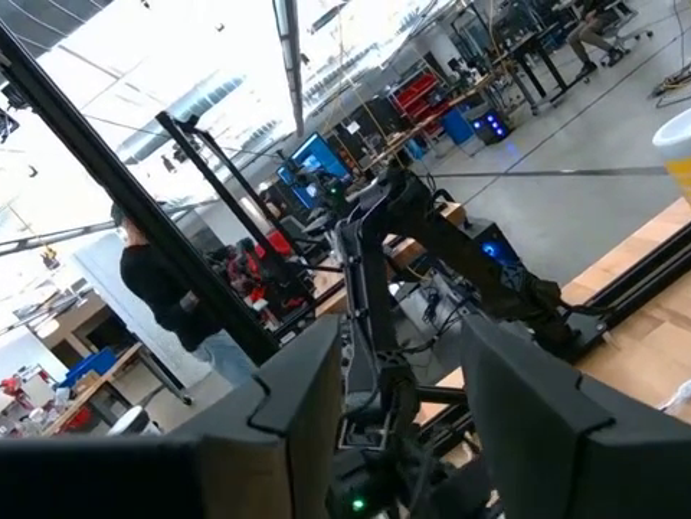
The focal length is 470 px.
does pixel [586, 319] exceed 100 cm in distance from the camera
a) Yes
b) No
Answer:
b
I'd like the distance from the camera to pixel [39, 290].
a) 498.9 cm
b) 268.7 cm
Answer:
a
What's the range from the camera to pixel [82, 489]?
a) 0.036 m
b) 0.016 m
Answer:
a
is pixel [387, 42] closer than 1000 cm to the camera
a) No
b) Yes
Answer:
b
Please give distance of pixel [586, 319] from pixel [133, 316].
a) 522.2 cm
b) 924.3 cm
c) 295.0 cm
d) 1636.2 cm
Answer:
a
